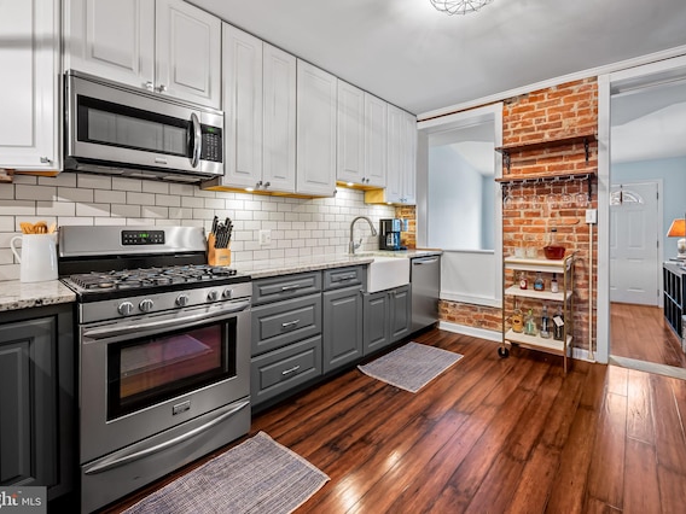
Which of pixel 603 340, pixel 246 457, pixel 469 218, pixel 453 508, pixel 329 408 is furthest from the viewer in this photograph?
pixel 469 218

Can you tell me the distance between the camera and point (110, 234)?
2.10 metres

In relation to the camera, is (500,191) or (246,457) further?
(500,191)

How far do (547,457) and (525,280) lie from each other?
6.33ft

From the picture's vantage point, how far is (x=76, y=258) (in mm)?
1982

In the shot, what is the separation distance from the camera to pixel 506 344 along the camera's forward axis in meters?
3.39

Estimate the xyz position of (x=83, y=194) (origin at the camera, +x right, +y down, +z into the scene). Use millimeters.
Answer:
(-1471, -354, 2061)

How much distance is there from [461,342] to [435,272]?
811 millimetres

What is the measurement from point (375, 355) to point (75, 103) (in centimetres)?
275

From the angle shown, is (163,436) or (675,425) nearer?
(163,436)

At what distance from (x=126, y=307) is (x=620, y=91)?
4029 millimetres

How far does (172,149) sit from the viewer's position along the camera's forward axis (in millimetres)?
2113

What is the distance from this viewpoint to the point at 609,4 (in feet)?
7.03

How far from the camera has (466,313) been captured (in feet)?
12.9

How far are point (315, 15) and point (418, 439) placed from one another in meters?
2.67

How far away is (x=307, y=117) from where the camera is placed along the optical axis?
114 inches

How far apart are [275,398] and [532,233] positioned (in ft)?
9.16

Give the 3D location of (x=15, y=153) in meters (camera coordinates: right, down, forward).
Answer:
(-1.49, -0.47, 1.65)

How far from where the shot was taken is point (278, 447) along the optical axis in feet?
6.39

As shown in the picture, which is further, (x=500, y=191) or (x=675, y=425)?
(x=500, y=191)

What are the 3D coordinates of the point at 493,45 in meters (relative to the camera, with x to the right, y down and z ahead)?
(1.11, -1.57, 2.63)

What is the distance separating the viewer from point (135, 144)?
1.97m

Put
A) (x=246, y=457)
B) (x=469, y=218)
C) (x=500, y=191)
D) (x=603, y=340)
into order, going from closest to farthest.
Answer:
1. (x=246, y=457)
2. (x=603, y=340)
3. (x=500, y=191)
4. (x=469, y=218)
